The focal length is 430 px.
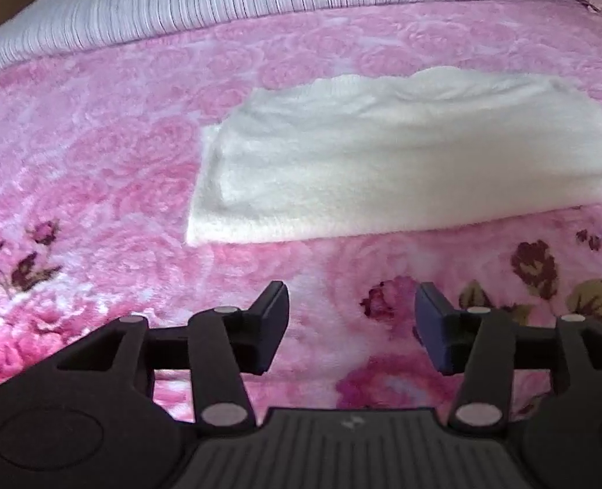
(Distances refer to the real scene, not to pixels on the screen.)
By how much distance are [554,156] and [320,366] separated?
32.2 centimetres

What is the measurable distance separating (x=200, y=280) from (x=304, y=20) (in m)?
0.647

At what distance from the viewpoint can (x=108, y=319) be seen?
1.121ft

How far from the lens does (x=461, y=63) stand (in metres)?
0.595

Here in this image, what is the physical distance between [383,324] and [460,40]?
0.579 meters

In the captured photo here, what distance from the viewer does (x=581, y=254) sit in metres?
0.327

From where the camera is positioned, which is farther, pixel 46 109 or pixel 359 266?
pixel 46 109

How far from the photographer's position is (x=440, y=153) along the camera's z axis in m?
0.421

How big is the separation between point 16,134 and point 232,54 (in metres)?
0.427

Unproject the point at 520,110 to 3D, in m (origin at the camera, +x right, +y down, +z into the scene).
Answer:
(0.270, -0.161, 0.462)

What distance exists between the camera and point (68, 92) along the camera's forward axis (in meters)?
0.711

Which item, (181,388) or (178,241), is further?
(178,241)

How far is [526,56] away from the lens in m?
0.591

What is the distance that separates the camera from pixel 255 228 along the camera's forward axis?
379 mm

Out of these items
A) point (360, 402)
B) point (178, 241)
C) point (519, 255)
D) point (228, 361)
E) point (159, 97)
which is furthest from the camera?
point (159, 97)

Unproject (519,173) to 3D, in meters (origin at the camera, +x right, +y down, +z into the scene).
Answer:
(0.214, -0.066, 0.381)

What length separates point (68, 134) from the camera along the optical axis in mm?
600

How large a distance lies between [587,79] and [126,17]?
0.939 m

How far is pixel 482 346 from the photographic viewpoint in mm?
84

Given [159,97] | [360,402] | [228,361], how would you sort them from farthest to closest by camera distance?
[159,97], [360,402], [228,361]

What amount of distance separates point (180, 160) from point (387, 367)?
347mm

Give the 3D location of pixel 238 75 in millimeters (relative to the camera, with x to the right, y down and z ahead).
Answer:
(-105, -267, 648)
